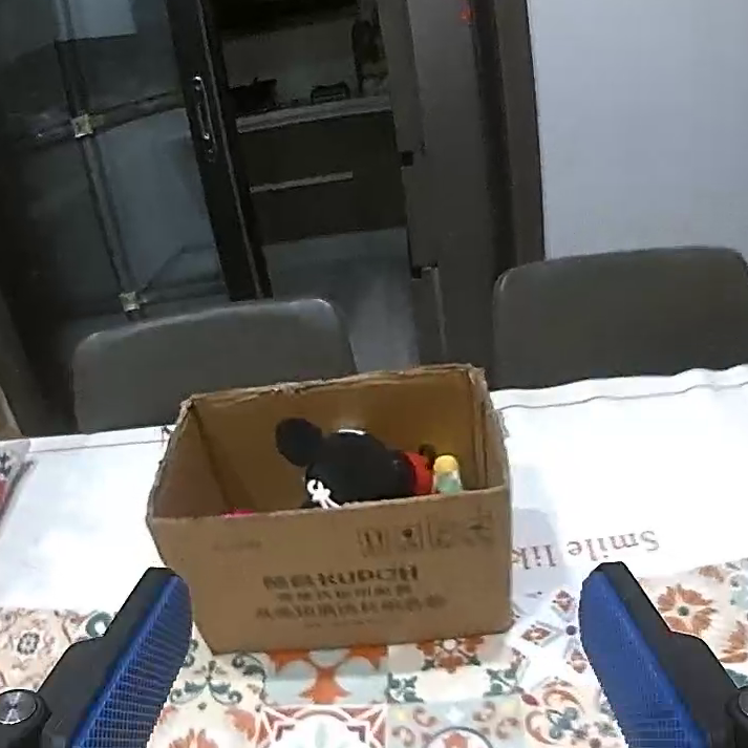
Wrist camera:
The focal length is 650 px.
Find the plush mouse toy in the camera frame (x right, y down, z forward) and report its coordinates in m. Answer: [-0.024, 0.045, 0.441]
